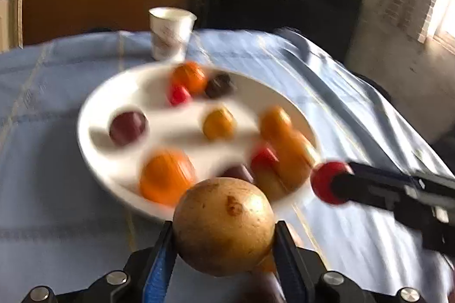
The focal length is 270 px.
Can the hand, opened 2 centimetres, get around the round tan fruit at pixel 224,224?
no

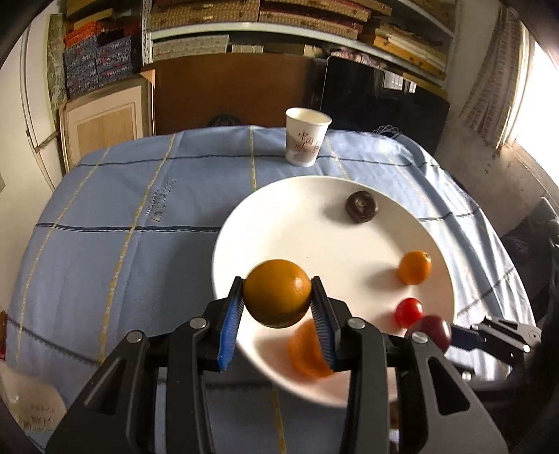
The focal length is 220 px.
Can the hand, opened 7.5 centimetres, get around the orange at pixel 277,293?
yes

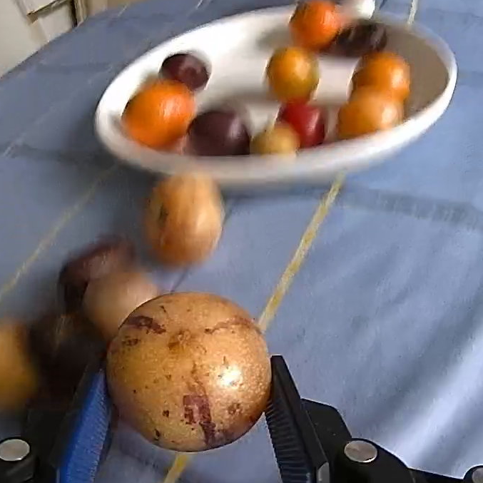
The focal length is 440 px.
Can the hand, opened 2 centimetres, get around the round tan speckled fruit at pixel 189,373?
no

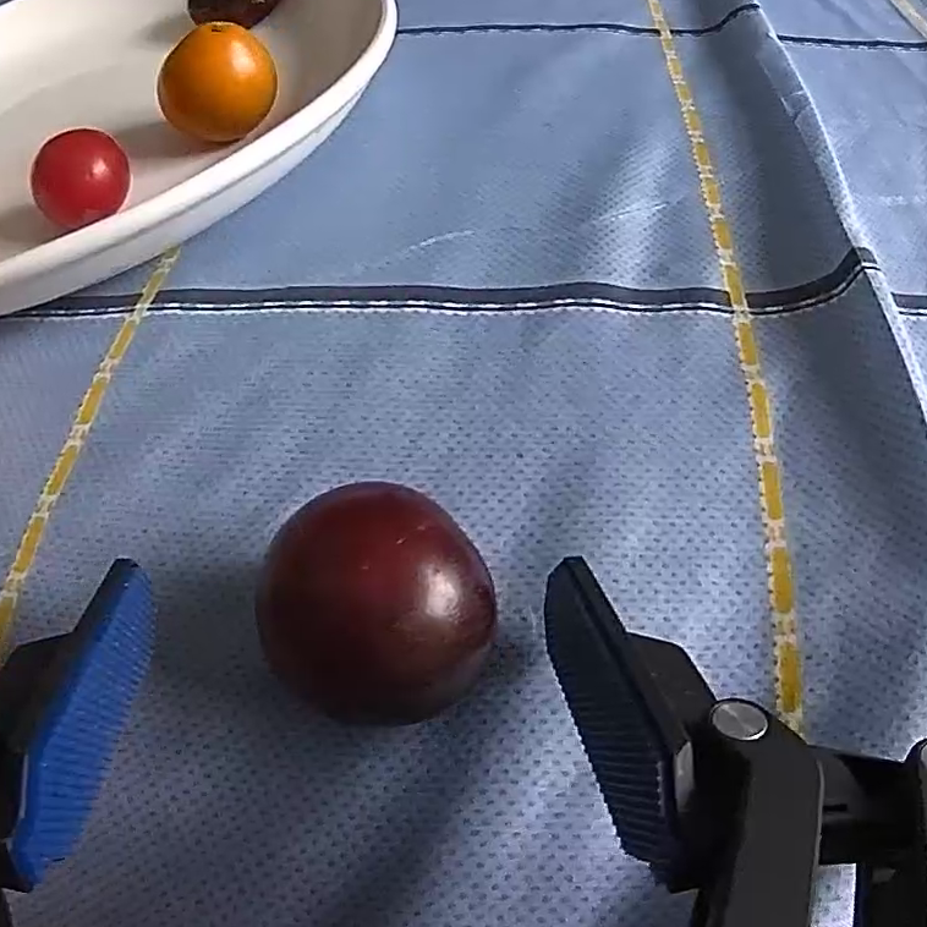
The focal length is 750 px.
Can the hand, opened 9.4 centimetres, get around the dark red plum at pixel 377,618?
yes

